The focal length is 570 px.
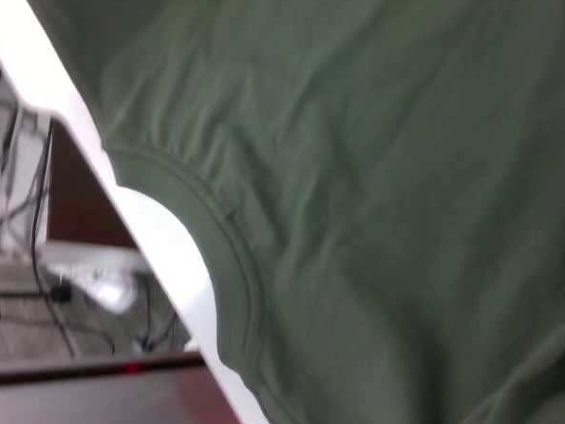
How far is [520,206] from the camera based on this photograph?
22.6 centimetres

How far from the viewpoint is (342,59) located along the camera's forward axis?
27.5 centimetres

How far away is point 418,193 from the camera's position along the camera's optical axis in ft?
0.814

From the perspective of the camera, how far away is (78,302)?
1.210 metres

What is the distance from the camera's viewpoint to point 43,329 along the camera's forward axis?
48.71 inches

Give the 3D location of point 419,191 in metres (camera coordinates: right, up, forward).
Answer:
(0.059, 0.009, 0.248)

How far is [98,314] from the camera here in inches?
46.23

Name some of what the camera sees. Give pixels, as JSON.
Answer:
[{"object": "collar", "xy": [222, 254]}]

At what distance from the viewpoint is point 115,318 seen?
1146 mm

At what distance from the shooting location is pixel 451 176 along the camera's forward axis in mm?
242
